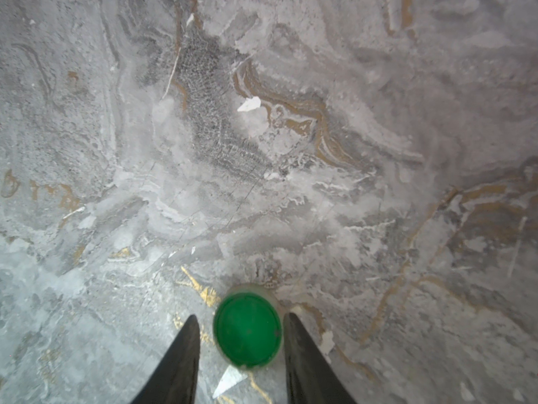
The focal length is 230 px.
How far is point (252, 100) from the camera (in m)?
0.123
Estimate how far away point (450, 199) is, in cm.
10.4
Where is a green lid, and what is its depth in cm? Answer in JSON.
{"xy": [247, 330], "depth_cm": 8.8}
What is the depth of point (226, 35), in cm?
12.9
